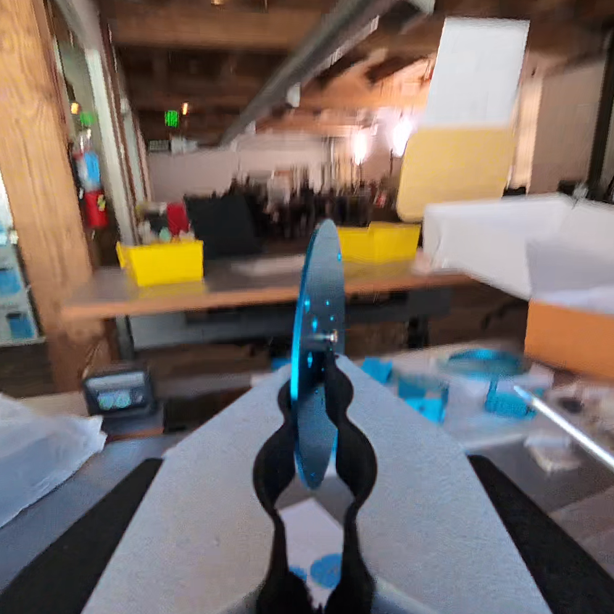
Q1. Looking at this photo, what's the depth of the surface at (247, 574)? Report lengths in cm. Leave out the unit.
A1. 6.6

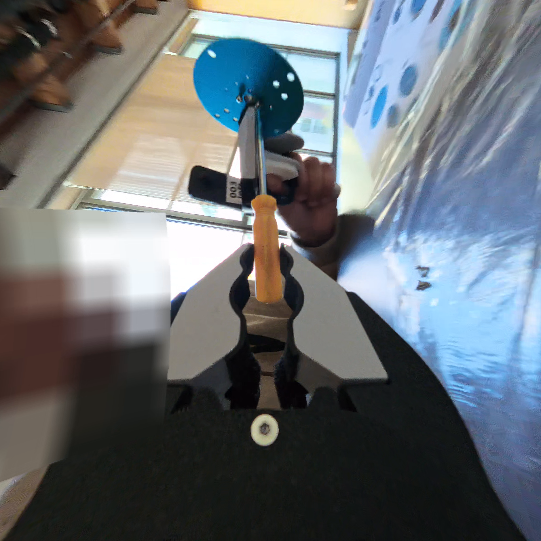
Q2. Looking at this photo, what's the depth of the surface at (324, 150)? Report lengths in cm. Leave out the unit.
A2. 283.1

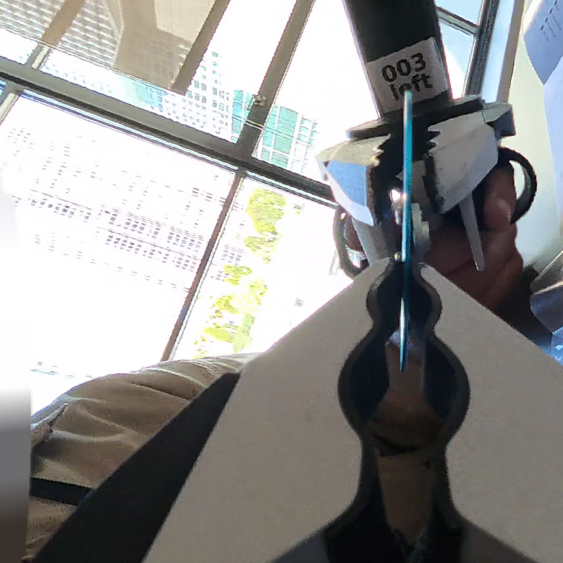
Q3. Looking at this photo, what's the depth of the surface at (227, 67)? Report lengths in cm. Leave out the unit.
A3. 238.8

